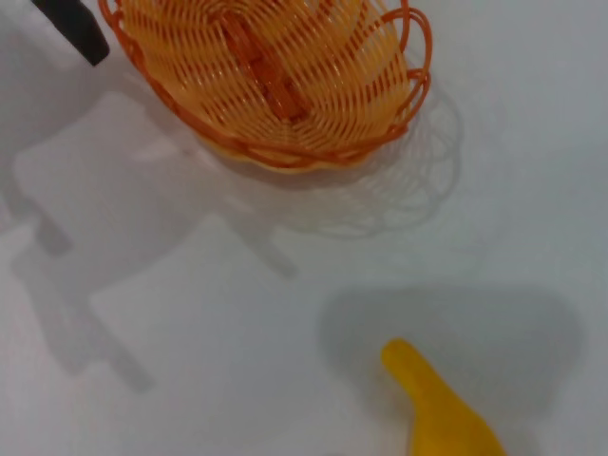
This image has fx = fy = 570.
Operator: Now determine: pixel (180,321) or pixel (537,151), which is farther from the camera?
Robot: pixel (537,151)
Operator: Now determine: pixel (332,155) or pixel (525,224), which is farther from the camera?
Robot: pixel (525,224)
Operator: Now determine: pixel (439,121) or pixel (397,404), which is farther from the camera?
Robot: pixel (439,121)
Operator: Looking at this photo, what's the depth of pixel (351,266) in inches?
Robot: around 9.7 inches
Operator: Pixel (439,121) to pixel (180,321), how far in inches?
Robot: around 6.1 inches
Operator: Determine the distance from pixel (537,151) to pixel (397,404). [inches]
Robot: around 5.5 inches
